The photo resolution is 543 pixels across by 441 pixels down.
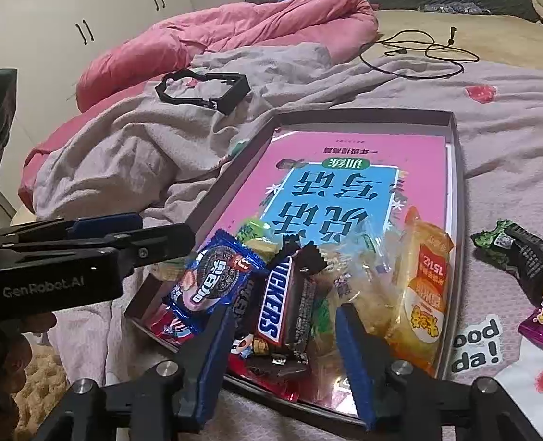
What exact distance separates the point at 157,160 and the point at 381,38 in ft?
2.67

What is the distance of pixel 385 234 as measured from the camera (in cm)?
21.7

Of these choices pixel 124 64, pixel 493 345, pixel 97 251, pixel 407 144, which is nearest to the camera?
pixel 97 251

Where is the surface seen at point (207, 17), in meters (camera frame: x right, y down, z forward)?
(-0.226, -0.693, 0.815)

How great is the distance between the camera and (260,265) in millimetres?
180

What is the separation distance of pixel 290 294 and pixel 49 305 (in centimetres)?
11.9

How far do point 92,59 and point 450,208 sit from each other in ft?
8.09

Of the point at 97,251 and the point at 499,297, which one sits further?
the point at 499,297

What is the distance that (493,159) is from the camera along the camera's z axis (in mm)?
228

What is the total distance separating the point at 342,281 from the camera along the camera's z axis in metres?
0.15

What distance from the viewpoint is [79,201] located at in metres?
0.33

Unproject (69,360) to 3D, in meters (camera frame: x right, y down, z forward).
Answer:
(-0.224, 0.147, 0.239)

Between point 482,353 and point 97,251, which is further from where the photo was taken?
point 482,353

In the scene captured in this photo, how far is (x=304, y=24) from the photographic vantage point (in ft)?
2.46

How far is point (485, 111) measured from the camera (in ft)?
0.96

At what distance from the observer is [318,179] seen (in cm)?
29.3

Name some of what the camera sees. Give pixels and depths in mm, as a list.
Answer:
- black-and-green packet [518,252]: 145 mm
- orange snack bag [422,284]: 140 mm

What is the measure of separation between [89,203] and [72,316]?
14.6 centimetres
